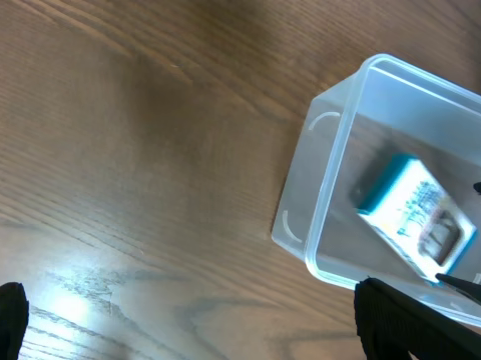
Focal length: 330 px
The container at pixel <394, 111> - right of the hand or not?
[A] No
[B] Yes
B

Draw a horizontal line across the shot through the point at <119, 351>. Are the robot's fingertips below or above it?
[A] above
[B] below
A

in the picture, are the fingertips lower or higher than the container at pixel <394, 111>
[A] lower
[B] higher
A

